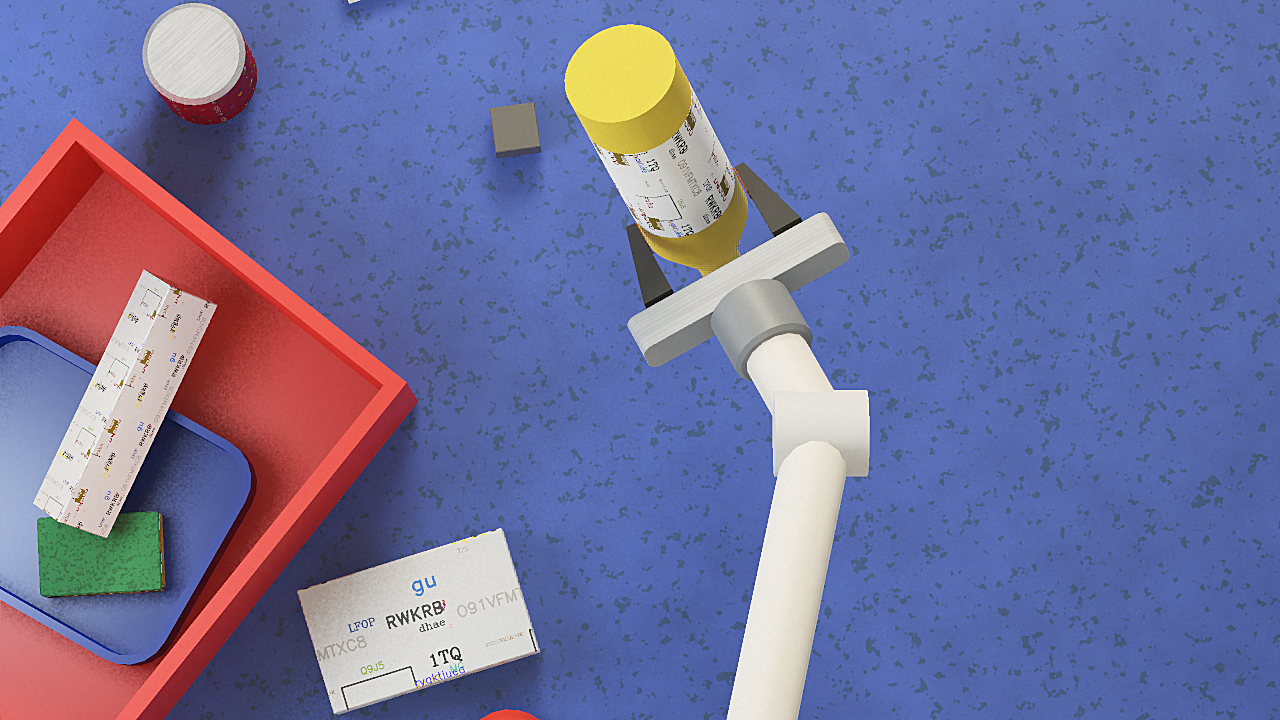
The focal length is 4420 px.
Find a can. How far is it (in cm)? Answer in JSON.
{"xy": [200, 63], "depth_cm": 317.0}
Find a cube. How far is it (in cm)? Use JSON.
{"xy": [515, 130], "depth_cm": 324.4}
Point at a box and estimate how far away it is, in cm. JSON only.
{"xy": [125, 404], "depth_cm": 315.8}
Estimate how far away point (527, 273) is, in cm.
326.8
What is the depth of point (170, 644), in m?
3.235
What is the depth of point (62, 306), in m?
3.262
